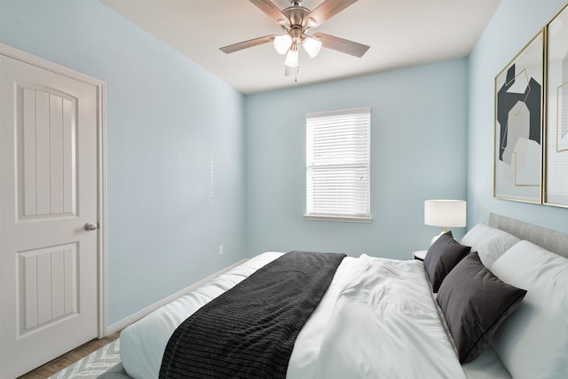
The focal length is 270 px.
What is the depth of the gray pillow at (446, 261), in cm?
172.0
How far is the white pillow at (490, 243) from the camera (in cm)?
162.9
